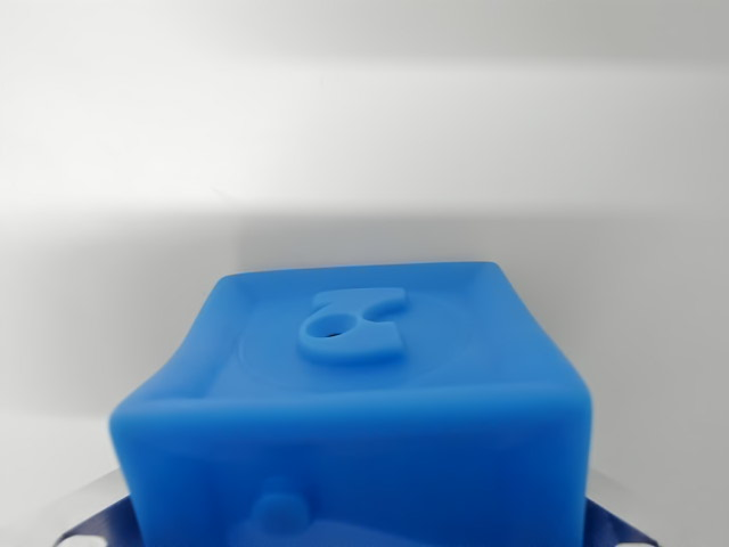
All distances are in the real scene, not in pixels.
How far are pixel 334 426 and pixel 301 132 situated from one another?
0.202 ft

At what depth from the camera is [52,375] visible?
4.77 inches

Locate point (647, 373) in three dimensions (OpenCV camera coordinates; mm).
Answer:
(59, 21, 124)

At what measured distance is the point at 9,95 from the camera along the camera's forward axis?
10.7 centimetres

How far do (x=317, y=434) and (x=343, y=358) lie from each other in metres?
0.015

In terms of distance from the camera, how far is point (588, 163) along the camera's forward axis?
0.112 metres

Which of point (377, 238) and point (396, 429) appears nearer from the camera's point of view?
point (396, 429)

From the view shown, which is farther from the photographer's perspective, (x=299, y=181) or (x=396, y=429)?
(x=299, y=181)

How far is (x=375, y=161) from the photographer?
111 mm

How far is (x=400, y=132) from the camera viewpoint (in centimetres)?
11.0

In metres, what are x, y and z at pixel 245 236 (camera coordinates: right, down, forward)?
(-0.025, -0.008, 0.114)

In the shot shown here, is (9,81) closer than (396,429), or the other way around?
(396,429)

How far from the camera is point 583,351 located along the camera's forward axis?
12.2 centimetres

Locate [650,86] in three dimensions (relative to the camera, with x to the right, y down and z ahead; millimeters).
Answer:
(52, -35, 108)

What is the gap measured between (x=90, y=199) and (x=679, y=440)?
0.438 ft

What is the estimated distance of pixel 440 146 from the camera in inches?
4.35

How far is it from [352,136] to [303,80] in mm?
13

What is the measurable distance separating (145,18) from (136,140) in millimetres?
22

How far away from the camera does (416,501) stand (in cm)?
7.3

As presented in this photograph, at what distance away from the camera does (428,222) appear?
0.114 metres

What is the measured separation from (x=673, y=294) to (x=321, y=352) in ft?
0.259
